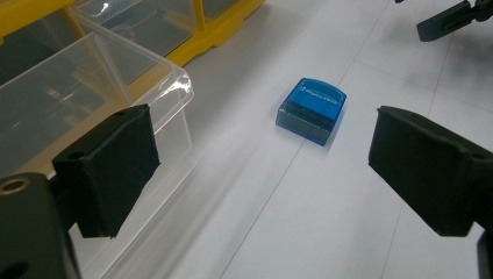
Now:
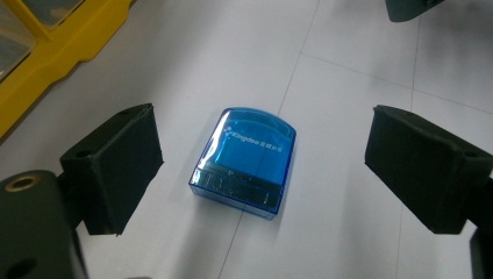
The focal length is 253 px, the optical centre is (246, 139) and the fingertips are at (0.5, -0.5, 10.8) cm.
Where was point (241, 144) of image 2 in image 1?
[311, 96]
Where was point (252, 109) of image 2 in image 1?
[320, 81]
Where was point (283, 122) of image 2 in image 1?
[339, 90]
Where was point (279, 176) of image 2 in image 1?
[334, 115]
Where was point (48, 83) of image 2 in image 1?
[195, 53]
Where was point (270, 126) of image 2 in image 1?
[330, 90]
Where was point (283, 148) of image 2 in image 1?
[337, 102]
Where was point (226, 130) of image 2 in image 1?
[302, 88]
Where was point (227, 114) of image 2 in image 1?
[303, 80]
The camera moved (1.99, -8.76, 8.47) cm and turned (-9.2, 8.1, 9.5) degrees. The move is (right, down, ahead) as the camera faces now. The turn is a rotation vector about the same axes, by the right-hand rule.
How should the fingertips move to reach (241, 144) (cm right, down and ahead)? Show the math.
In image 1: (311, 96)
Lens distortion: small
With the camera's turn undone = (311, 96) rotated by (9.2, -8.1, -9.5) degrees = (265, 47)
Shift in y = 47 − 144 = -97 px
Pixels from centre = 47 − 139 = -92 px
Depth = (focal length × move down − pixels from centre × move ahead) ÷ shift = (253 × (-8.76) − (-92) × 8.47) ÷ (-97) = (-2216.28 − (-779.24)) ÷ (-97) = -1437.04 ÷ (-97) = 14.8 cm
Right of the camera = (x − centre x) × depth ÷ focal length = (241 − 246) × 14.8 ÷ 253 = -0.3 cm
Down from the camera = (y − centre y) × depth ÷ focal length = (144 − 139) × 14.8 ÷ 253 = 0.3 cm
Offset = (right, down, depth) − fingertips = (-0.3, 0.3, 14.8) − (0.5, -0.5, 10.8) = (-0.8, 0.8, 4.0) cm
If I closed now, would that point be between the fingertips? no
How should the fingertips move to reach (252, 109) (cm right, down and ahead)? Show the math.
In image 1: (320, 81)
Lens distortion: small
With the camera's turn undone = (320, 81) rotated by (9.2, -8.1, -9.5) degrees = (271, 30)
Shift in y = 30 − 109 = -79 px
Pixels from centre = 30 − 139 = -109 px
Depth = (focal length × move down − pixels from centre × move ahead) ÷ shift = (253 × (-8.76) − (-109) × 8.47) ÷ (-79) = (-2216.28 − (-923.23)) ÷ (-79) = -1293.05 ÷ (-79) = 16.4 cm
Right of the camera = (x − centre x) × depth ÷ focal length = (252 − 246) × 16.4 ÷ 253 = 0.4 cm
Down from the camera = (y − centre y) × depth ÷ focal length = (109 − 139) × 16.4 ÷ 253 = -1.9 cm
Offset = (right, down, depth) − fingertips = (0.4, -1.9, 16.4) − (0.5, -0.5, 10.8) = (-0.1, -1.4, 5.6) cm
If I closed now, would that point be between the fingertips? no
